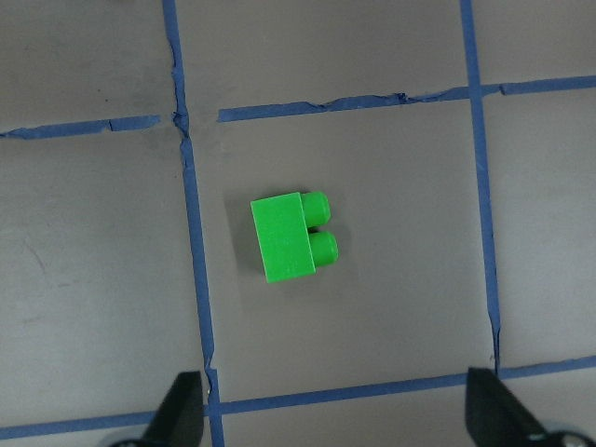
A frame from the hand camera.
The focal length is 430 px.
<question>Depth reading at the spot at pixel x=415, y=55 (mm)?</question>
<answer>~349 millimeters</answer>
<question>Camera-to-spot at pixel x=426, y=244 range (mm)?</question>
<answer>~357 millimeters</answer>
<question>Distance of the spot at pixel x=6, y=119 from the lens (mm)?</question>
<answer>~339 millimeters</answer>
<question>Can you tell how far the spot at pixel x=102, y=145 is from the camera (mm)?</question>
<answer>~343 millimeters</answer>
<question>Need depth of the spot at pixel x=470, y=83 from the camera. Give it in mm.</question>
<answer>~352 millimeters</answer>
<question>Give me the range from the camera to the spot at pixel x=411, y=72. Give it in mm.</question>
<answer>~350 millimeters</answer>
